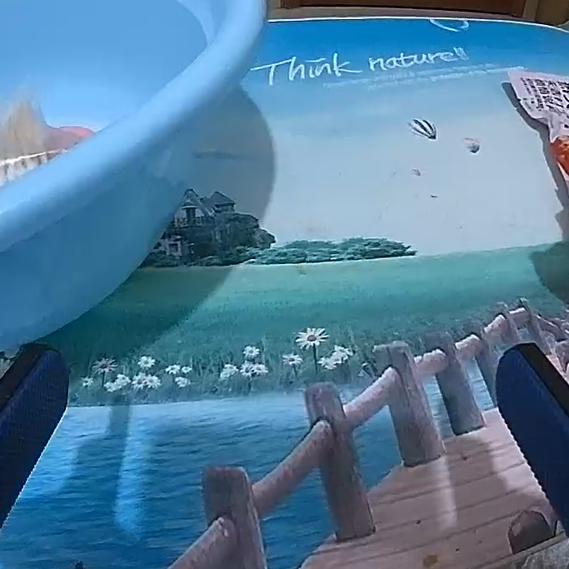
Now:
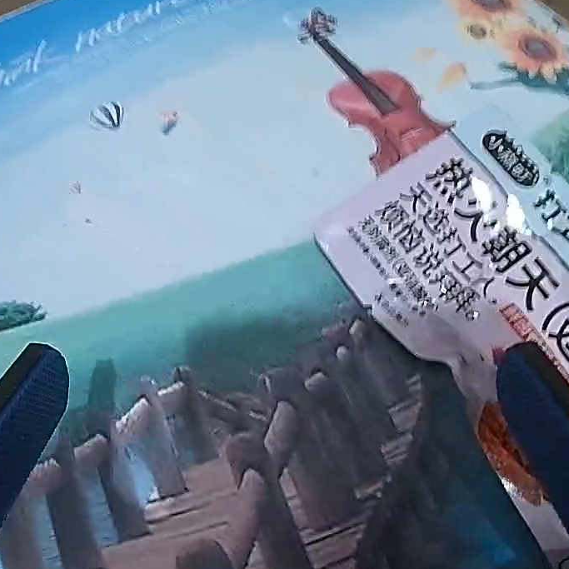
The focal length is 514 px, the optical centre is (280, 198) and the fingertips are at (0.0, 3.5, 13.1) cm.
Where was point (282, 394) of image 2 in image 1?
out of view
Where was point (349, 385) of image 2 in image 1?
out of view
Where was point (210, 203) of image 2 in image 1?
[519, 206]
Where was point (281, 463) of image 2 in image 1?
out of view
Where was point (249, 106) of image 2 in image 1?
[526, 150]
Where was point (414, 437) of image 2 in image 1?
out of view
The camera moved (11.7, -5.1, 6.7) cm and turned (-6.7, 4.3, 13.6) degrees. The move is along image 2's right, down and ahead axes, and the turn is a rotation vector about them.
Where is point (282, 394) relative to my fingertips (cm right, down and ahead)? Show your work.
Same point in image 1: out of view, so can't triangulate
Estimated depth ≈ 12.9 cm
Right of the camera ≈ 0.0 cm
Down from the camera ≈ 5.2 cm
From the fingertips = (right, down, depth) - fingertips = (0.0, 5.2, 12.9) - (0.0, 3.5, 13.1) = (0.0, 1.7, -0.2) cm
Would the fingertips close on that exact spot? maybe
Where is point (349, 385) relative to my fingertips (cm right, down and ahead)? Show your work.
Same point in image 1: out of view, so can't triangulate
Estimated depth ≈ 12.9 cm
Right of the camera ≈ 1.8 cm
Down from the camera ≈ 4.9 cm
From the fingertips = (right, down, depth) - fingertips = (1.8, 4.9, 12.9) - (0.0, 3.5, 13.1) = (1.8, 1.4, -0.2) cm
Would the fingertips close on that exact spot? maybe
